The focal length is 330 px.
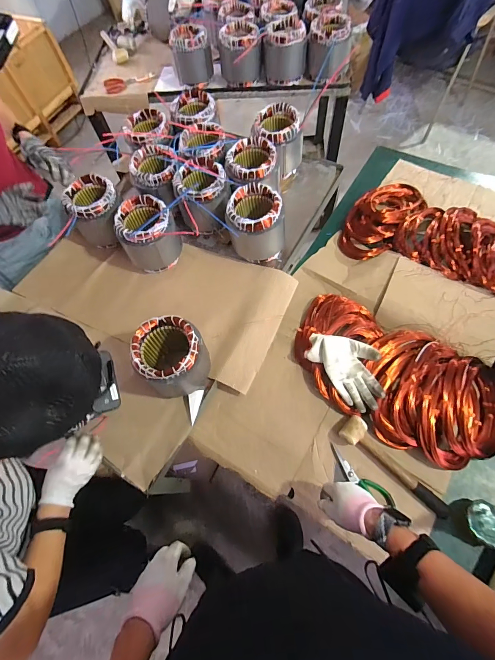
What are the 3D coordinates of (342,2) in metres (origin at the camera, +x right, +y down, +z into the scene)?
(0.377, -1.306, 1.312)

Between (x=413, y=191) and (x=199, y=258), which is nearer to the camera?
(x=199, y=258)

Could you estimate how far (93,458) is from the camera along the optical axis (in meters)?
0.69

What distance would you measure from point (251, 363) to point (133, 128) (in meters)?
0.88

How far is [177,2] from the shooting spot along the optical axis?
144.6cm

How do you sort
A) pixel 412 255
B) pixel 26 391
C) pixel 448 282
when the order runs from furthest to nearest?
pixel 412 255 > pixel 448 282 > pixel 26 391

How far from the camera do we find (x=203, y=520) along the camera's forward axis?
1423mm

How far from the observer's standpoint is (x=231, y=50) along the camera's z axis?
4.018 feet

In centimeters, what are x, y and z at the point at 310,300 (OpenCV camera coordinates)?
(17.9, -8.3, 93.1)

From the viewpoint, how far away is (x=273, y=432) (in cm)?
80.0

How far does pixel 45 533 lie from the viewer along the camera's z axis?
23.34 inches

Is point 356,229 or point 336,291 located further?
point 356,229

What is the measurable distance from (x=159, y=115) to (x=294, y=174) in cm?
49.1

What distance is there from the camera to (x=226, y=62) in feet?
4.27

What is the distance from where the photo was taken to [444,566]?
1.493 ft

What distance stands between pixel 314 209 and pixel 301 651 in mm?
1645

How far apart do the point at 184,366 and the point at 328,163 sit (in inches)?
35.32

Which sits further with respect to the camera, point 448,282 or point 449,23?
point 449,23

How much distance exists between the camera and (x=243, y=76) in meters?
1.35

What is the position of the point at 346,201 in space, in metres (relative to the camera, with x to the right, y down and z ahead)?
(0.345, -0.449, 1.149)

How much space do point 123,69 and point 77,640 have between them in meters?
2.50

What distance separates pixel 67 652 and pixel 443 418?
5.370ft

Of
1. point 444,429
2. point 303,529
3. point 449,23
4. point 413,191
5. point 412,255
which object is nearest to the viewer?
point 444,429
